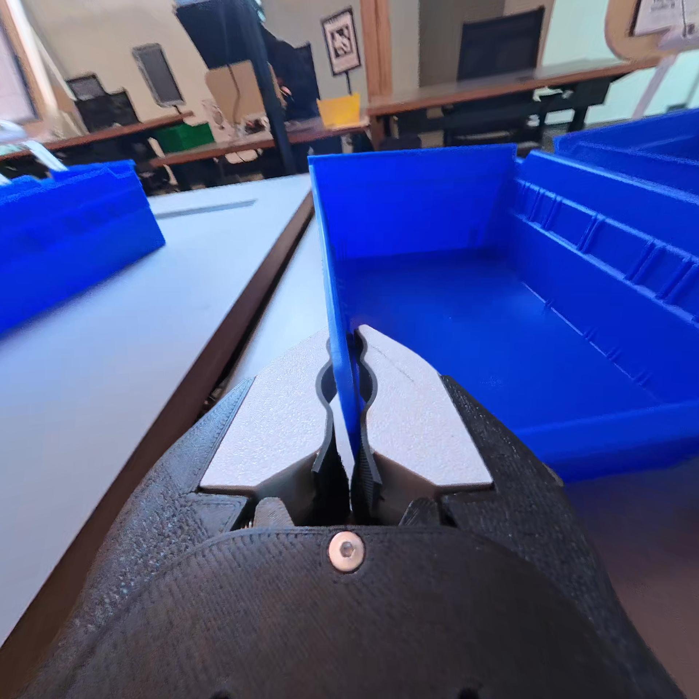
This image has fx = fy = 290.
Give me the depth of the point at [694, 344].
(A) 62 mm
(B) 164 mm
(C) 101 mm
B

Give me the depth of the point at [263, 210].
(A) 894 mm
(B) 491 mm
B

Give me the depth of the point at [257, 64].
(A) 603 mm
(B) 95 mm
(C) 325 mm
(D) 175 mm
A

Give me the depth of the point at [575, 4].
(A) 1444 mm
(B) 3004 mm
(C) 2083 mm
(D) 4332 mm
B

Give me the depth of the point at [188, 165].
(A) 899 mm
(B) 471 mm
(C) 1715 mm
C

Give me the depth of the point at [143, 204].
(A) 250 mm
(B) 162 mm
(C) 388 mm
C

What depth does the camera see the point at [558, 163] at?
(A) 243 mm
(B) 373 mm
A

